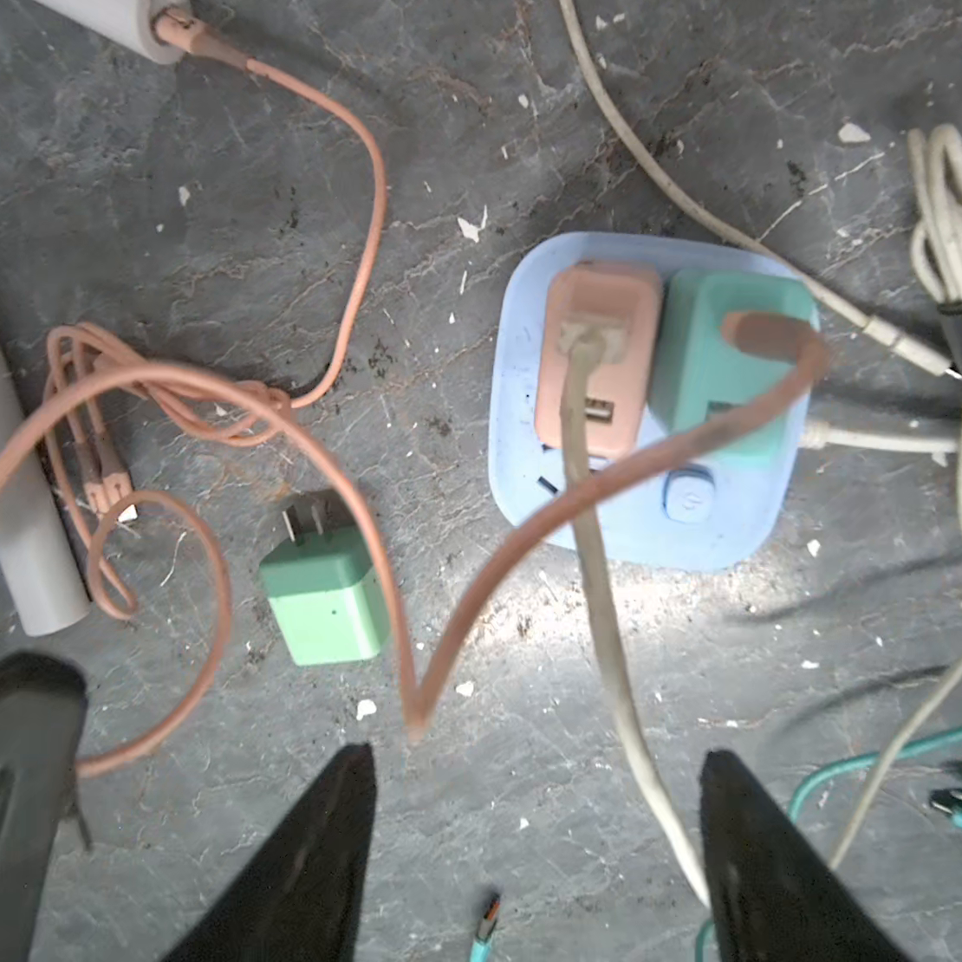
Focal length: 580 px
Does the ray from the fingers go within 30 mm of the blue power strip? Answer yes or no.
no
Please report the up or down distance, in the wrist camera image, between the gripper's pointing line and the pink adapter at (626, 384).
39 mm up
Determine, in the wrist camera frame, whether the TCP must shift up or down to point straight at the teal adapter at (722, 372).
up
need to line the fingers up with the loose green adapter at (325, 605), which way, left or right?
left
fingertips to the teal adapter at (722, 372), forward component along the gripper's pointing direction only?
63 mm
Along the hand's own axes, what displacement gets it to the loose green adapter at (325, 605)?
86 mm left; 65 mm down; 112 mm forward
